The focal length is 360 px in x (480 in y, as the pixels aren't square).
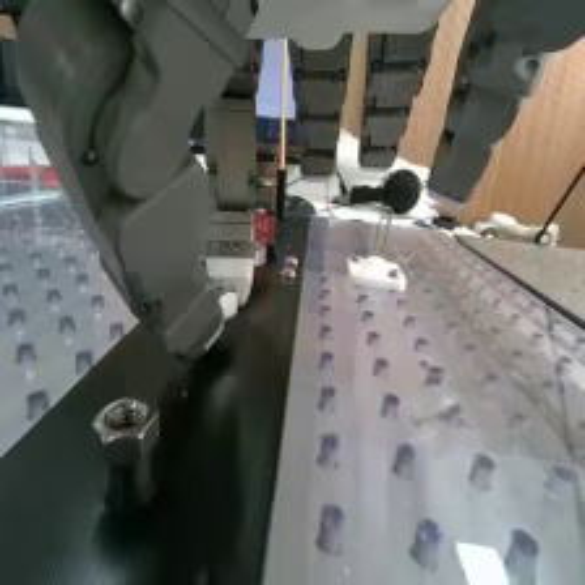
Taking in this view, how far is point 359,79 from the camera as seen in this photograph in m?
2.480

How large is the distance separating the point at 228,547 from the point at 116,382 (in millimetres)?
65

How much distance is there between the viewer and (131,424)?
0.272 feet

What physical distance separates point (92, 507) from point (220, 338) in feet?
0.245

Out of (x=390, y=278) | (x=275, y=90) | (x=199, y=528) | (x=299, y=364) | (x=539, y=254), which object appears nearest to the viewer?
(x=199, y=528)

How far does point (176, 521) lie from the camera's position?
0.253 feet

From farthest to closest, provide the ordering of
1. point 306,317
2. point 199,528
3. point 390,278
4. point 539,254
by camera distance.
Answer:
point 539,254, point 390,278, point 306,317, point 199,528

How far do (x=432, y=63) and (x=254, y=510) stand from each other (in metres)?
2.608

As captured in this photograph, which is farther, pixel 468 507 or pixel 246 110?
pixel 246 110

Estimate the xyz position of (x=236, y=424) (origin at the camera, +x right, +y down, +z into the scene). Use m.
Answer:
(-0.018, 0.030, 0.106)

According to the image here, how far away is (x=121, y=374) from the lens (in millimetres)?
121

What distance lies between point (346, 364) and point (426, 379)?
0.034 meters

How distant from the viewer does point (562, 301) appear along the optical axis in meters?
0.265

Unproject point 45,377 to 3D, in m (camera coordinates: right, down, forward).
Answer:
(-0.092, 0.024, 0.130)

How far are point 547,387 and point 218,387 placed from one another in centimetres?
13.9

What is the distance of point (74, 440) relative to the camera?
94 millimetres

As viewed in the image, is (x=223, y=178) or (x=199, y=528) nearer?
(x=199, y=528)

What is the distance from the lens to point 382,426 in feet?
0.401

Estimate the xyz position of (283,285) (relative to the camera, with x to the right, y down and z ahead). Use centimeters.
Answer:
(-0.7, -0.2, 20.8)

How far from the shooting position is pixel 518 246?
43.3 centimetres

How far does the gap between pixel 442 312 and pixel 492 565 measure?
147mm

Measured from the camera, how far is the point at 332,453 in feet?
0.361

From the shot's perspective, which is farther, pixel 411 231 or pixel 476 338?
pixel 411 231
